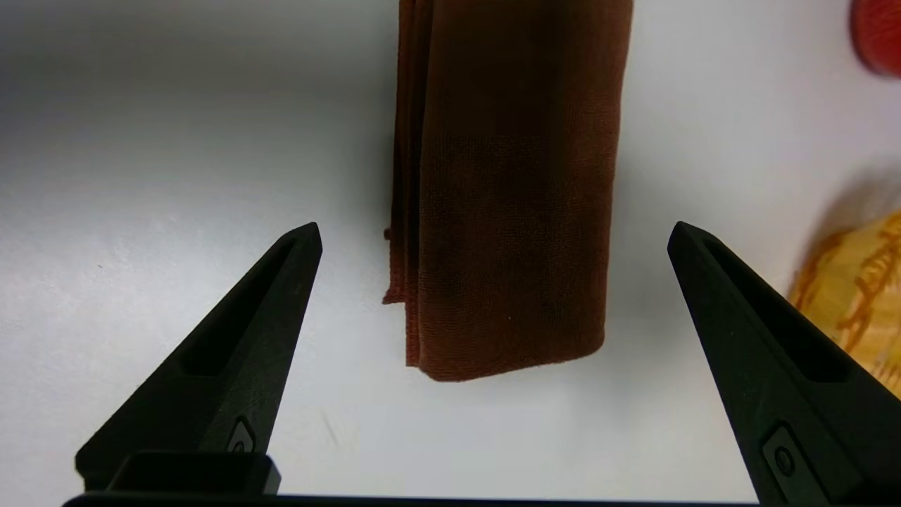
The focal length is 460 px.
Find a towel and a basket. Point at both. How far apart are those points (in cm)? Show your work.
Towel: pixel (510, 191), depth ≈ 18.2 cm
Basket: pixel (863, 296), depth ≈ 25.0 cm
Difference across the image ≈ 20.9 cm
Depth difference = 25.0 - 18.2 = 6.8 cm
Distance = √(difference across the image² + depth difference²) = √(20.9² + 6.8²) = 22.0 cm
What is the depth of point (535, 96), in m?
0.17
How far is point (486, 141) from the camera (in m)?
0.17
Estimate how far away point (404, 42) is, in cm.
18.4
